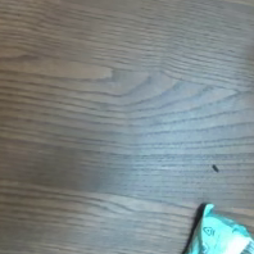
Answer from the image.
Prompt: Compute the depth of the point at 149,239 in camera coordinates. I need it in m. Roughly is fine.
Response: 0.41

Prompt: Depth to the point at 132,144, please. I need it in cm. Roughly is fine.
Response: 41

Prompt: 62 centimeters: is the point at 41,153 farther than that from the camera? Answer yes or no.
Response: No

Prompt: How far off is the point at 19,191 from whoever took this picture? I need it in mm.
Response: 402

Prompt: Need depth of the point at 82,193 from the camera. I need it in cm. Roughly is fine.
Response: 41

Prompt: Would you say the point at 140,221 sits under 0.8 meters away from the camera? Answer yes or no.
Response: Yes

